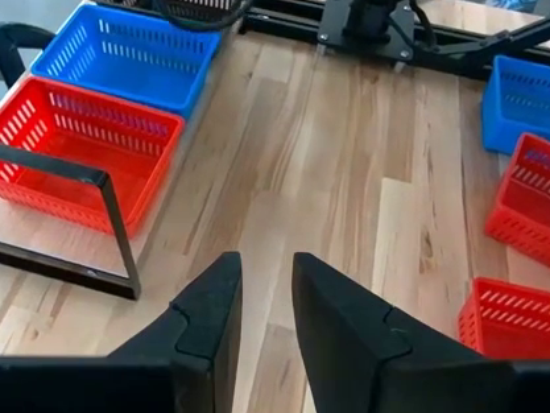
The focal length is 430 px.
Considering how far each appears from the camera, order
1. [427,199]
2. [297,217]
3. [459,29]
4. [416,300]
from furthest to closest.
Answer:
1. [459,29]
2. [427,199]
3. [297,217]
4. [416,300]

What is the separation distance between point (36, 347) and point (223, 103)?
1.095ft

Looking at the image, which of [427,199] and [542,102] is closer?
[427,199]

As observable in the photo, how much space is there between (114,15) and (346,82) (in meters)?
0.298

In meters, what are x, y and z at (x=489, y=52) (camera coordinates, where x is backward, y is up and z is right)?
(-0.569, 0.199, 0.274)

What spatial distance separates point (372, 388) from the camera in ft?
0.208

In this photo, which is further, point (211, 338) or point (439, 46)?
point (439, 46)

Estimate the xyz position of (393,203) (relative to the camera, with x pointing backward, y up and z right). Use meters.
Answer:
(-0.475, 0.003, 0.127)

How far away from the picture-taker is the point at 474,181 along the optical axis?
1.656 ft

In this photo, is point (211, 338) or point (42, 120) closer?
point (211, 338)

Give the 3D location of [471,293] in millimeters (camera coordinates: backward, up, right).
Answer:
(-373, -72, 163)

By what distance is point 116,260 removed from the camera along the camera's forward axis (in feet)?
1.133

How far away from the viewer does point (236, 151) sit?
48.5cm

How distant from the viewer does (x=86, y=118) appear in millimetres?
388

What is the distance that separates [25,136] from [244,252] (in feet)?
0.765

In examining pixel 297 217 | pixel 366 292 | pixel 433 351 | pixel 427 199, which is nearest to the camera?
pixel 433 351

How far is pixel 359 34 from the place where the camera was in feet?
1.906

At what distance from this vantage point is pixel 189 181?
1.490ft

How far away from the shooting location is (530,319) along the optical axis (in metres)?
0.398

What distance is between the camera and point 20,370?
3.3 cm

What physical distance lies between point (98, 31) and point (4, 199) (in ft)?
0.700

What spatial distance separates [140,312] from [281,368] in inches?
5.24

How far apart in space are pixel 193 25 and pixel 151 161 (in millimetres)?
142
